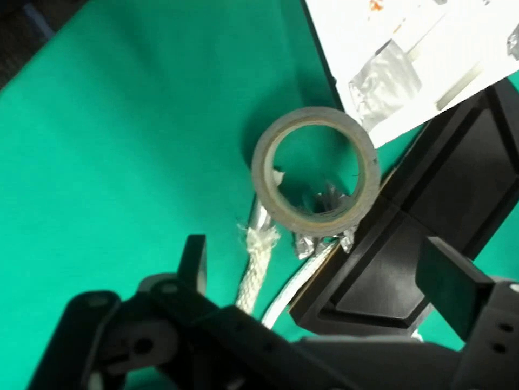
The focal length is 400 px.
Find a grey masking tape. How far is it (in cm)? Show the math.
Position in the image: (320, 225)
Edge pixels: (287, 114), (345, 229)
Size in the image = √((345 − 287)² + (229 − 114)²) = 129 px
Real size ≈ 10.4 cm
Depth = focal length × real size / size in the image = 400 × 10.4 / 129 = 32.2 cm
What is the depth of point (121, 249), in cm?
35.5
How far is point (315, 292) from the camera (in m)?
0.40
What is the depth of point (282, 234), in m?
0.40
